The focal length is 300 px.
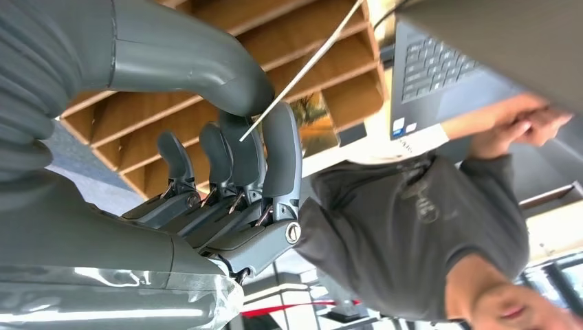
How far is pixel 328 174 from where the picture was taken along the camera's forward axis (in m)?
0.578

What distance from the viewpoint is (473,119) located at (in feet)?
1.419

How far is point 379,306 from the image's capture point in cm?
46.4

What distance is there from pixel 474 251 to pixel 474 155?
19.1 cm

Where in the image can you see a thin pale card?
(303,72)

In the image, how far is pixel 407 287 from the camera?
45.4 centimetres

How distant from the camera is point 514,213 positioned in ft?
1.658

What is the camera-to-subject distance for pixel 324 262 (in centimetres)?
48.5

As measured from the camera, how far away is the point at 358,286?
1.531ft

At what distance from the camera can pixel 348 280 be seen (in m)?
0.473

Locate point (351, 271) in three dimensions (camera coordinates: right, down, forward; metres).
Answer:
(0.098, 0.164, 0.472)

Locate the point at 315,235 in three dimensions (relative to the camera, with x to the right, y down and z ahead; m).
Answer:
(0.041, 0.111, 0.493)
